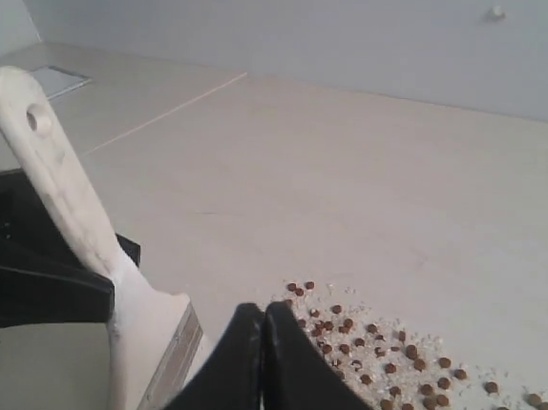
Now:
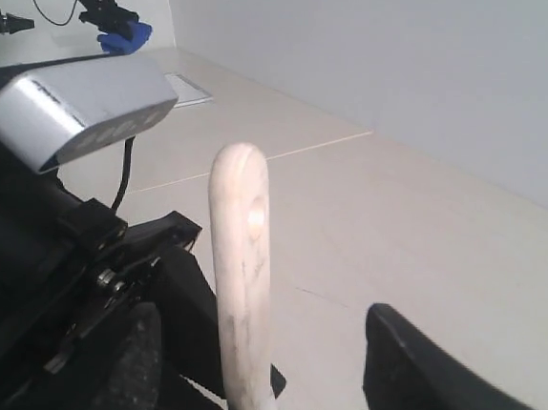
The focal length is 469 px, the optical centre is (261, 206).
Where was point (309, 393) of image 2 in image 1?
[224, 283]
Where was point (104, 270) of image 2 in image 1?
moved
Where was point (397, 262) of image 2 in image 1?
[282, 170]
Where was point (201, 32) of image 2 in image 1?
[63, 20]
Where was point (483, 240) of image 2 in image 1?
[349, 134]
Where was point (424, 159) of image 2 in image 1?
[294, 85]
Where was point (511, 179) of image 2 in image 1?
[364, 81]
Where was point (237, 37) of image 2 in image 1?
[99, 15]
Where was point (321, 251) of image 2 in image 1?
[217, 179]
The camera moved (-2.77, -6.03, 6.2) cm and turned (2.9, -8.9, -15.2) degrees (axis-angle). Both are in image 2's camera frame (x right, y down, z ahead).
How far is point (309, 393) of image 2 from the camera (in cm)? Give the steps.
Same point in image 1: (224, 283)
Lens distortion: small
With the camera's turn undone = (224, 283) rotated by (-2.9, 8.9, 15.2) degrees = (274, 304)
Parallax in y = 304 - 393 = -89 px
Pixels from centre = 304 - 206 = 98 px
Depth = (focal length · move down - pixels from centre · move ahead) / parallax = (469 · (-6.03) - 98 · 6.2) / (-89) = (-2828.07 - 607.6) / (-89) = -3435.67 / (-89) = 38.6 cm
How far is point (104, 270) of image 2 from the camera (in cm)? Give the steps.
Same point in image 1: it moved, so can't triangulate
Depth by eye ≈ 16.9 cm
